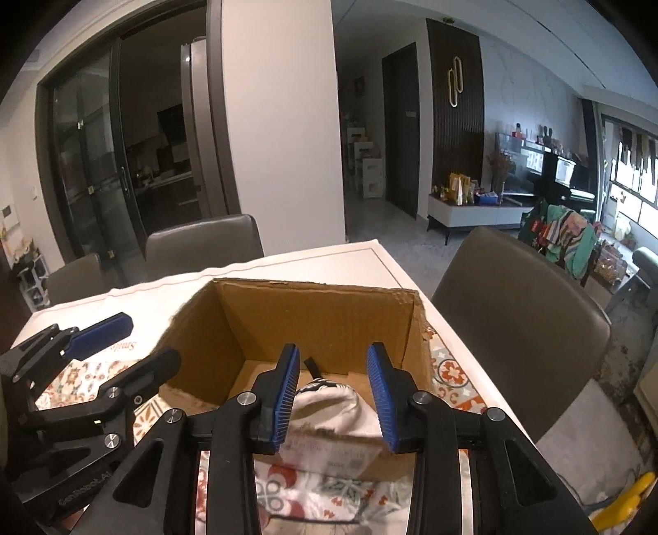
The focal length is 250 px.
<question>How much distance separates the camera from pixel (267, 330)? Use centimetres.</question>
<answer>30 cm</answer>
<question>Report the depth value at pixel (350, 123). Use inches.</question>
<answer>135 in</answer>
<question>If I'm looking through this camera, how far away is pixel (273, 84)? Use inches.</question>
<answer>38 in</answer>
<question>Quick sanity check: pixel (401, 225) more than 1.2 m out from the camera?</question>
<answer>yes</answer>
